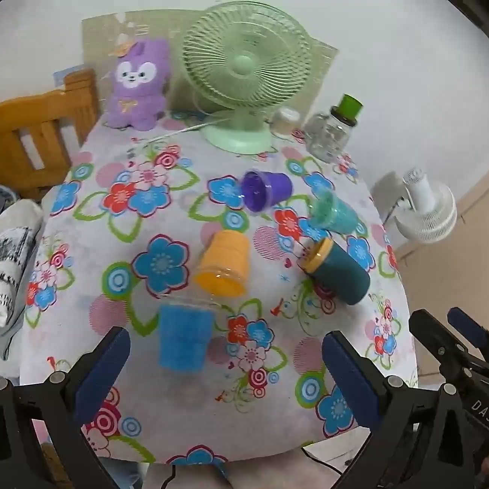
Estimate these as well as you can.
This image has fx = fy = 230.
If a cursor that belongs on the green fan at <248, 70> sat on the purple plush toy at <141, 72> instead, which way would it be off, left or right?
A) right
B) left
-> B) left
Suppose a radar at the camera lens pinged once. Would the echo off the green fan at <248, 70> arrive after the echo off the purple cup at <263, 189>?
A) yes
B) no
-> B) no
